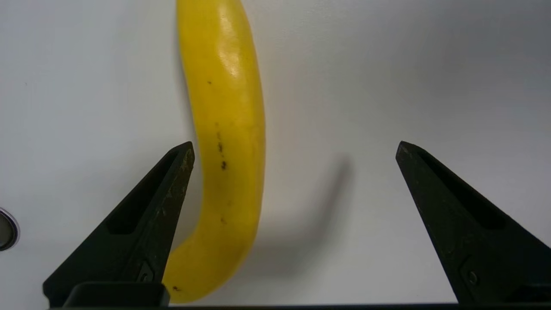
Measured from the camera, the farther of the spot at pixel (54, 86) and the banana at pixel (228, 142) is the spot at pixel (54, 86).
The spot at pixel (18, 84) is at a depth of 16cm.
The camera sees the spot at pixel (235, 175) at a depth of 14cm.
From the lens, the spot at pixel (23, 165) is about 18cm away.
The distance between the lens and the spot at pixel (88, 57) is 16cm.
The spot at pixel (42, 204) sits 18cm from the camera.
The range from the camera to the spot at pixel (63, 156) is 17cm.
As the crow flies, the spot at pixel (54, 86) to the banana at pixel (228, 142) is 12cm.
